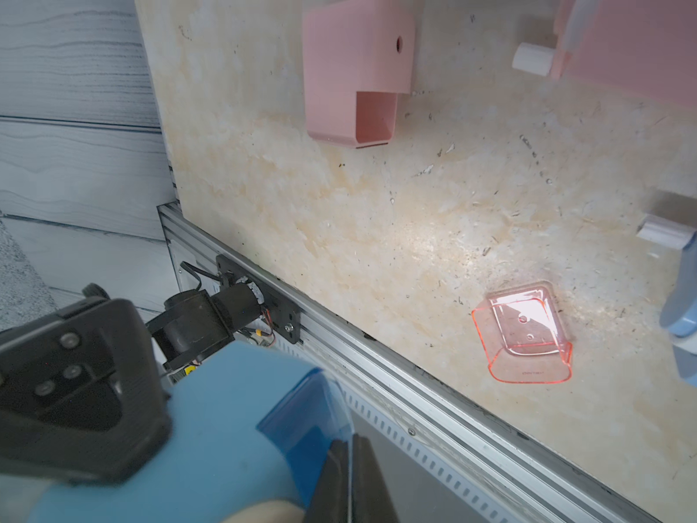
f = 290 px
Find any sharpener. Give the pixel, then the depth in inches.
(219, 430), 3.1 inches
